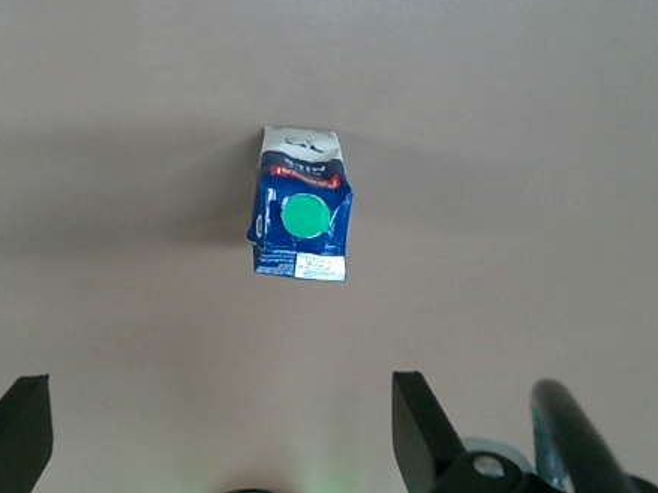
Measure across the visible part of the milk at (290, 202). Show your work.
Actual size ≈ 7.2 cm
Opposite edges: (253, 199), (349, 207)
Size in the image = √((349 - 253)² + (207 - 199)²) = 96 px
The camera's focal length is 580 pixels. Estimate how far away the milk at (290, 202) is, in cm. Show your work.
Distance = focal length · actual size / size in the image = 580 · 7.2 / 96 = 43.5 cm
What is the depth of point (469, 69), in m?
0.592
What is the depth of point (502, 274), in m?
0.642
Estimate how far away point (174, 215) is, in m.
0.632
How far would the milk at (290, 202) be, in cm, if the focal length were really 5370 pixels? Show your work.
Distance = focal length · actual size / size in the image = 5370 · 7.2 / 96 = 402.8 cm
